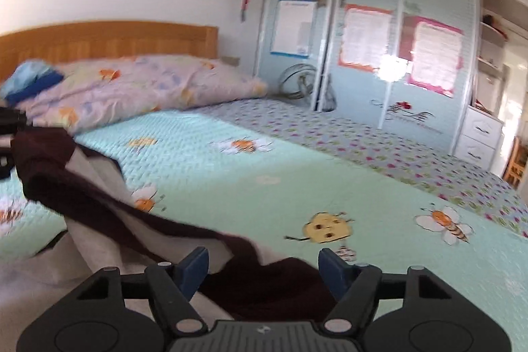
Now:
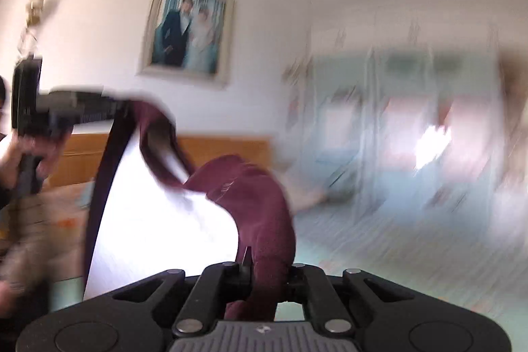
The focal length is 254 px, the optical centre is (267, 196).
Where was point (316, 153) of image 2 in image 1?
[270, 51]
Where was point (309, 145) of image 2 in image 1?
[263, 42]
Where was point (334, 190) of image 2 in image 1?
[288, 85]
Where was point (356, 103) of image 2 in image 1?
[315, 6]
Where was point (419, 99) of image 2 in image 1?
[387, 9]
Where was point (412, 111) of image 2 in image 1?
[378, 18]
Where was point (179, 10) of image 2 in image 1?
out of view
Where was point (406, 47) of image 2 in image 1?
out of view
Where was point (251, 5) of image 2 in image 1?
out of view
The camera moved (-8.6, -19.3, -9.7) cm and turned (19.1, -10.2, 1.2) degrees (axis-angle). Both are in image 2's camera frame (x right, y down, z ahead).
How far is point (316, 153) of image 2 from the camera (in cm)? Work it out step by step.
Same point in image 1: (270, 51)
Lens distortion: too large to triangulate
Depth: about 259.7 cm
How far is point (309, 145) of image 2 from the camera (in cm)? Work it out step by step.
Same point in image 1: (263, 42)
Lens distortion: too large to triangulate
Depth: about 262.6 cm
